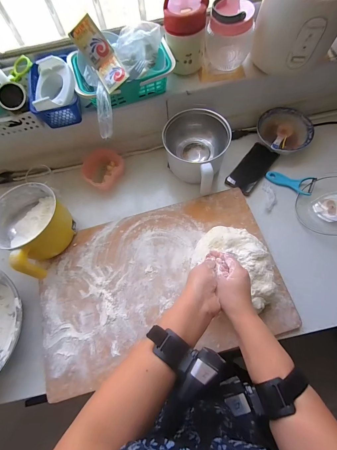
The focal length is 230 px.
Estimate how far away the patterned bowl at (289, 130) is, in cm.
67.0
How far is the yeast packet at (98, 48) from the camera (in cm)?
49.1
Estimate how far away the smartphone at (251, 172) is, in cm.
66.0
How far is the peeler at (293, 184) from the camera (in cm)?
63.1
